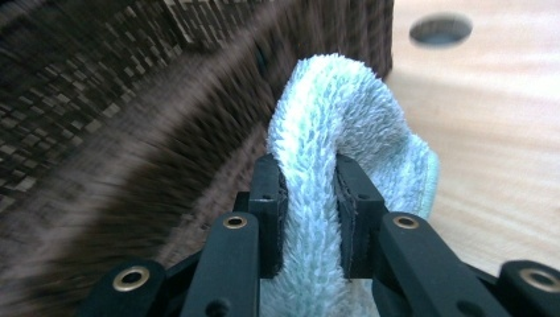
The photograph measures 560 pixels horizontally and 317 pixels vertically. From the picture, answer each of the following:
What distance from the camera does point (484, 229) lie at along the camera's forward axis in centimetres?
15.0

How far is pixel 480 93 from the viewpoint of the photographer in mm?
203

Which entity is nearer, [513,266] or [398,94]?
[513,266]

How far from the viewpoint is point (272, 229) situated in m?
0.074

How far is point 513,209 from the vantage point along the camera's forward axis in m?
0.152

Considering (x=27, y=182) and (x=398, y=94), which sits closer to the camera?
(x=398, y=94)

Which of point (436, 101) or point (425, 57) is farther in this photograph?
point (425, 57)

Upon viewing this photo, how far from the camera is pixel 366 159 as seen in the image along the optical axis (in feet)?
0.398

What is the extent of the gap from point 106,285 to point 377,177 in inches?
4.25

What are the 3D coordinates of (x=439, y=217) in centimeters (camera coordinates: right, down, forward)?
(8.9, 3.3, 16.0)

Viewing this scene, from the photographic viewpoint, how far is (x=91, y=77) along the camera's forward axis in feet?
0.914

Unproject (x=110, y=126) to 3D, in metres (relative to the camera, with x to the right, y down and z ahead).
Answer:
(-0.171, -0.032, 0.289)

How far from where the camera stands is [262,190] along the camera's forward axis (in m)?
0.077

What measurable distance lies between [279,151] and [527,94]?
0.653 ft

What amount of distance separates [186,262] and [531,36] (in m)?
0.292

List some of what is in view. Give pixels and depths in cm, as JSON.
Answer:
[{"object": "pale fluffy towel", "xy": [337, 105], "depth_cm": 9.3}]

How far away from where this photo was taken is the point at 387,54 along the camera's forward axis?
22.8 cm

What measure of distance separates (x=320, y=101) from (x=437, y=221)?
11.4cm
